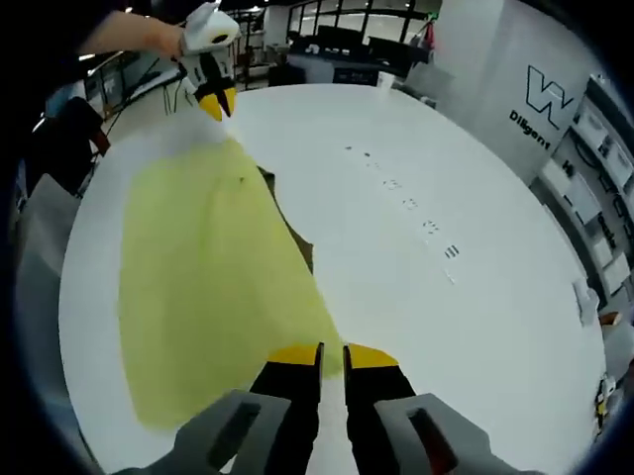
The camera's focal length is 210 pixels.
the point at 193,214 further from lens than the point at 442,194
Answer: no
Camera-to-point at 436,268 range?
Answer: 8.4 inches
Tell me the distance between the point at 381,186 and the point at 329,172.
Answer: 3.0 inches
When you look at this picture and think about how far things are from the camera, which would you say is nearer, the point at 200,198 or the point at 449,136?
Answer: the point at 200,198
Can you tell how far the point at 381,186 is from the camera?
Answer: 10.9 inches
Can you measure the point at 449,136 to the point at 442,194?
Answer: 13.7 inches
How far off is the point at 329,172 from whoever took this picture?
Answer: 10.9 inches
